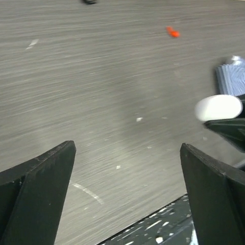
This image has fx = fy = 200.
Operator: How far forward until the jaws are level with the case near x=218, y=108? Reply in plain English.
Robot: The remaining forward travel before the fingers are even with the case near x=218, y=108 is 71 millimeters.
Operator: How far left or right of the fingertips is the case near x=218, y=108? Reply in plain English.
Robot: Laterally, the case near x=218, y=108 lies away from the gripper tips by 100 millimeters to the right.
